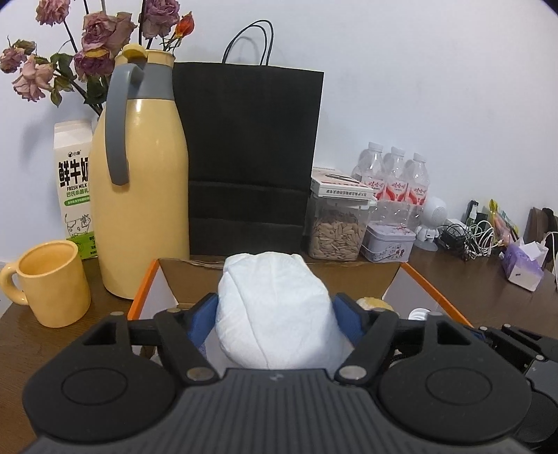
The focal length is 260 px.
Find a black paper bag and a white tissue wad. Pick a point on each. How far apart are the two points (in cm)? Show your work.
Black paper bag: pixel (250, 120), depth ≈ 38.3 cm
White tissue wad: pixel (276, 317), depth ≈ 12.3 cm
Difference across the image ≈ 22.2 cm
Depth difference = 38.3 - 12.3 = 26.0 cm
Straight-line distance = √(difference across the image² + depth difference²) = √(22.2² + 26.0²) = 34.2 cm
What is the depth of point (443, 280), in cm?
44.6
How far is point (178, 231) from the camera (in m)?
0.317
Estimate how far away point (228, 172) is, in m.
0.410
